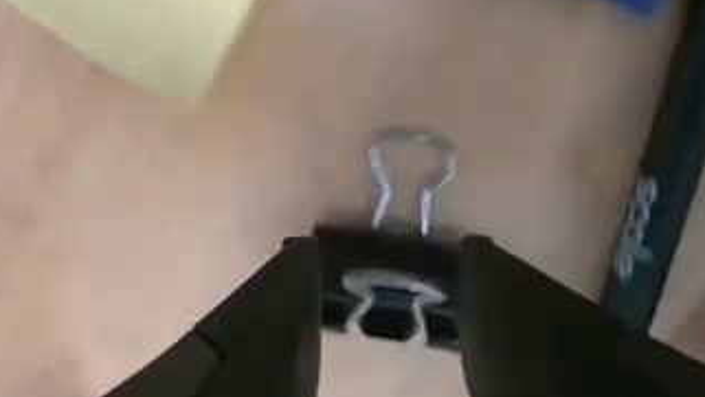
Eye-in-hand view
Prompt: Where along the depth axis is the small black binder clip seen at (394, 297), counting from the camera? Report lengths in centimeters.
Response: Estimated at 13.7 centimeters.

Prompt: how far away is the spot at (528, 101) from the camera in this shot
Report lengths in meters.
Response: The depth is 0.126 meters.

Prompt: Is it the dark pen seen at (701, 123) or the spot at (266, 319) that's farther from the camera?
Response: The dark pen seen at (701, 123).

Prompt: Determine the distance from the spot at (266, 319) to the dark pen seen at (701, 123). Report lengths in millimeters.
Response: About 85 millimeters, straight-line.

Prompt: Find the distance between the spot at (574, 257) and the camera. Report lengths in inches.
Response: Approximately 5.4 inches.

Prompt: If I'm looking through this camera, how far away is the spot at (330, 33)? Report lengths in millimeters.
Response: 125 millimeters.

